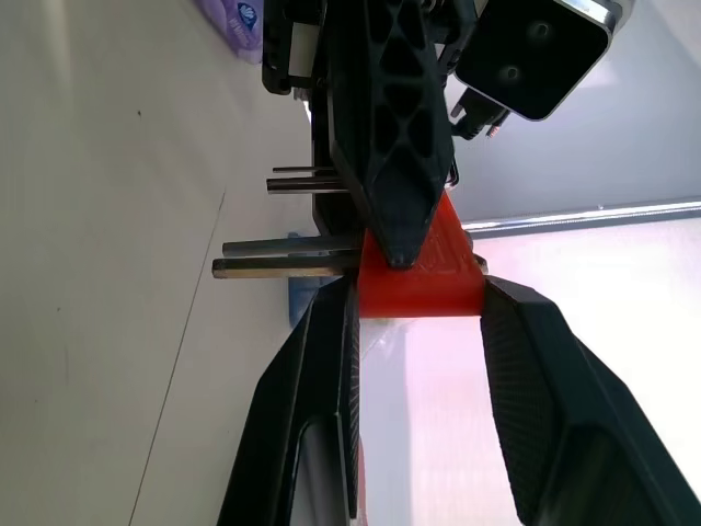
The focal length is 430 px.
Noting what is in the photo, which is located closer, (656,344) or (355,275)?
(355,275)

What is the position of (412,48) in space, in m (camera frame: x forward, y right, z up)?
(0.089, 0.014, 0.044)

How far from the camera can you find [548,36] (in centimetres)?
14.1

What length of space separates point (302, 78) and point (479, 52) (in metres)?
0.067

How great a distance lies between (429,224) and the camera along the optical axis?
96 mm

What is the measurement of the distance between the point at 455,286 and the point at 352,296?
2.2 cm

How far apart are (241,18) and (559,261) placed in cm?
70.7

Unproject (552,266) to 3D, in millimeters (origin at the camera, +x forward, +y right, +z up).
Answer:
(851, 410, -10)

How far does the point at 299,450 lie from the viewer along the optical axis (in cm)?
5.8

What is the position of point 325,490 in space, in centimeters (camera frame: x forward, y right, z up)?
(6.3, -0.3, -3.4)

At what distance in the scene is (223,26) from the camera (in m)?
0.493

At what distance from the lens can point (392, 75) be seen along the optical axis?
0.287 feet

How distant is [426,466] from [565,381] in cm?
69.2

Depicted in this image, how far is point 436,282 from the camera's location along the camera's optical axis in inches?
3.58

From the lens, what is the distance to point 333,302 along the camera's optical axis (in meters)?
0.082

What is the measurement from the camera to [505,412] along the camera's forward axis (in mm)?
76

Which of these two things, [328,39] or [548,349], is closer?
[548,349]

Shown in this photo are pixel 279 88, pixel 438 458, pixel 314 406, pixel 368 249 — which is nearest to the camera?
pixel 314 406

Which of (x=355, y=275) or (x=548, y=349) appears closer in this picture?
(x=548, y=349)

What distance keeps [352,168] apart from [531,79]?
9.8cm

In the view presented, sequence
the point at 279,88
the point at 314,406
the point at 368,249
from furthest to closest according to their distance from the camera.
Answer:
the point at 279,88 > the point at 368,249 > the point at 314,406

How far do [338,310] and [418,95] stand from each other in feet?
0.154

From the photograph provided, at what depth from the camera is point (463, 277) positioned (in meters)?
0.091
